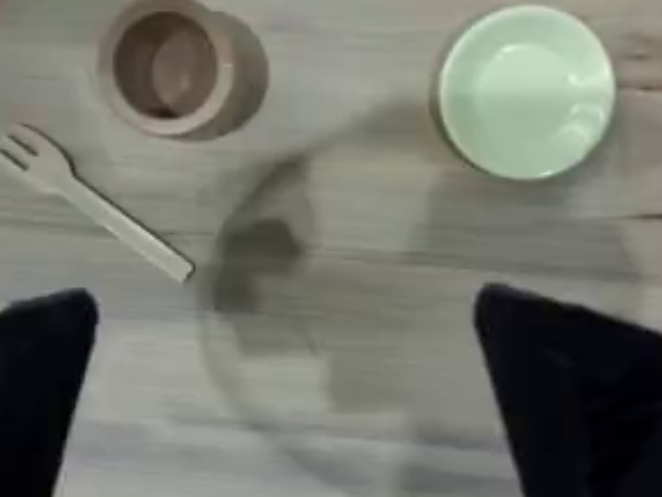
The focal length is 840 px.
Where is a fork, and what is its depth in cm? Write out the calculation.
Pixel: (97, 210)
Endpoints: (4, 137), (193, 272)
Span in the image = sqrt((193 - 4)**2 + (272 - 137)**2) = 232 px
Real span ~ 11.5 cm
Depth = focal length * real span / span in the image = 840 * 11.5 / 232 = 41.6 cm
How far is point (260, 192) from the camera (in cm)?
41.0
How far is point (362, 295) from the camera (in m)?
0.412
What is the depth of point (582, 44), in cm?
38.6
